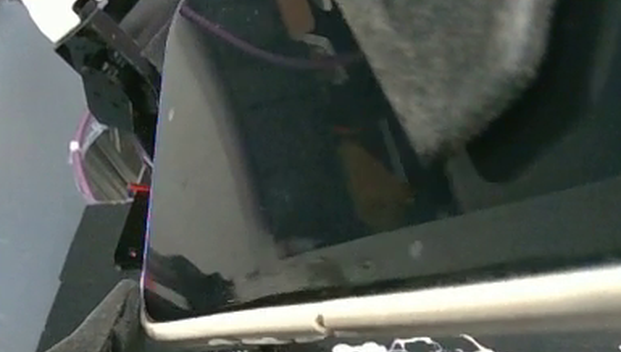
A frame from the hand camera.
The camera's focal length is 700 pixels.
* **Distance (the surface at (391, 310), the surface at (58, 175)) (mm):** 511
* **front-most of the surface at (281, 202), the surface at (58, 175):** surface at (281, 202)
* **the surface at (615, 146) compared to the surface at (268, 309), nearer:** surface at (615, 146)
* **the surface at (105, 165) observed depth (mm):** 522
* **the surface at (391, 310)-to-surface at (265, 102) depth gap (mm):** 30
